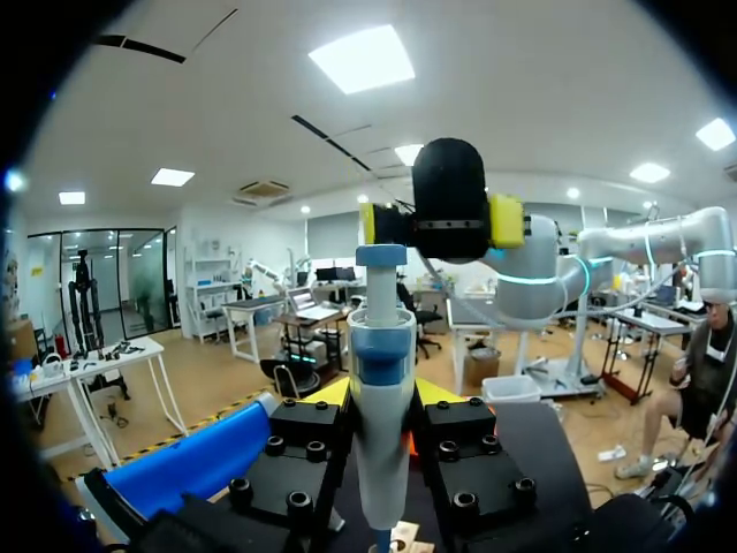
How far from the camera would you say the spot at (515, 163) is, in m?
The spot at (515, 163) lies at roughly 2.77 m from the camera.
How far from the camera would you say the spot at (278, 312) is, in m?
The spot at (278, 312) lies at roughly 4.70 m from the camera.
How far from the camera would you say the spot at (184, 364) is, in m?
The spot at (184, 364) lies at roughly 2.45 m from the camera.
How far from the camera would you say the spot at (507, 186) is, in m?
The spot at (507, 186) lies at roughly 3.59 m from the camera.
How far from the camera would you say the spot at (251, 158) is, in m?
The spot at (251, 158) lies at roughly 2.47 m from the camera.
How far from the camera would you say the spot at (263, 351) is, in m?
The spot at (263, 351) lies at roughly 3.15 m from the camera.
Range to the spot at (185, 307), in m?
Along the camera's viewing axis, the spot at (185, 307) is 3.61 m out.
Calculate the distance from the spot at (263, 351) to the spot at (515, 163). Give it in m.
Between the spot at (263, 351) and the spot at (515, 163), the distance is 4.52 m.
